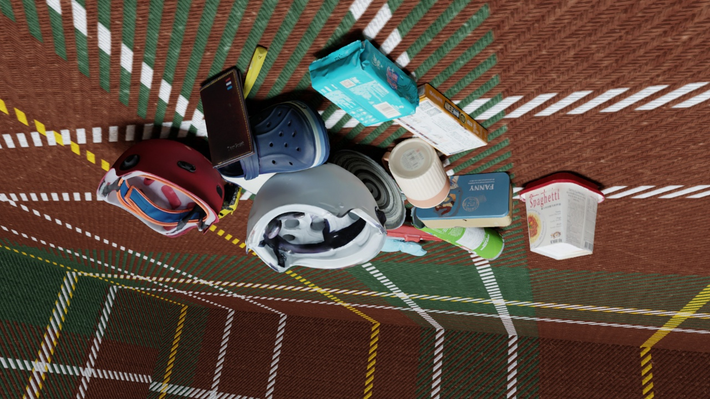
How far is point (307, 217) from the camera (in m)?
0.807
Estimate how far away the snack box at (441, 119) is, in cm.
74.5
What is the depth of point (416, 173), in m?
0.817
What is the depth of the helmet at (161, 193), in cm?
95.1
